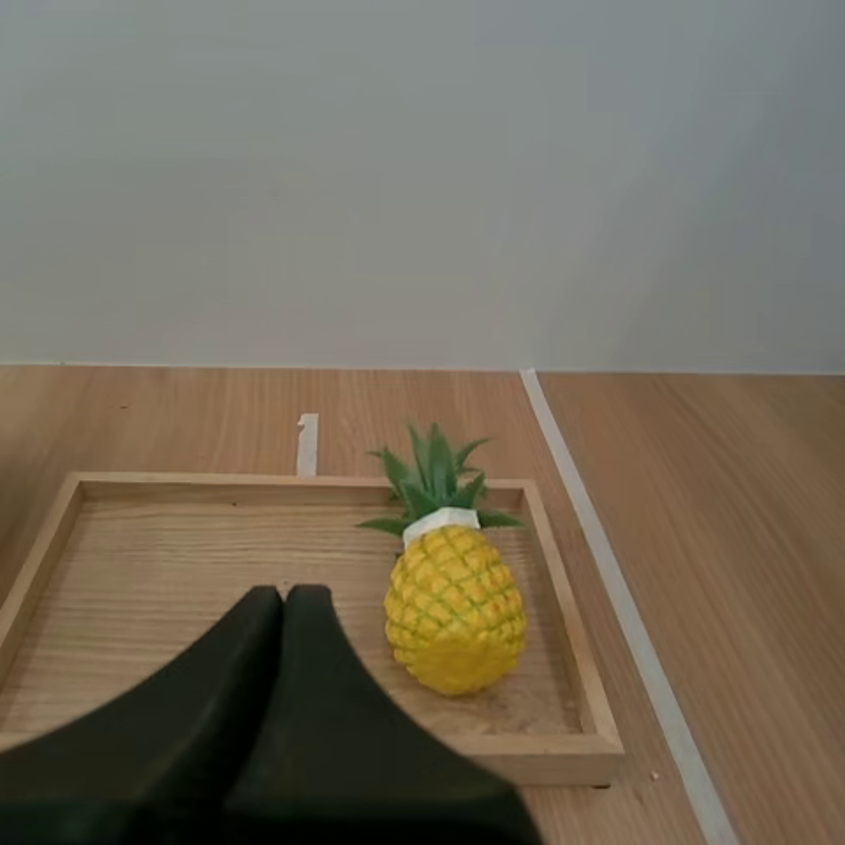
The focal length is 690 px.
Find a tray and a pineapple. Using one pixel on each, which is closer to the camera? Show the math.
Tray: at (143, 555), depth ~ 35.4 cm
Pineapple: at (453, 602), depth ~ 26.5 cm
Comparison: 26.5 < 35.4
Answer: pineapple
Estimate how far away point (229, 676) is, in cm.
7.8
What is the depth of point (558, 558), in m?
0.342
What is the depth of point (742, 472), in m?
0.437
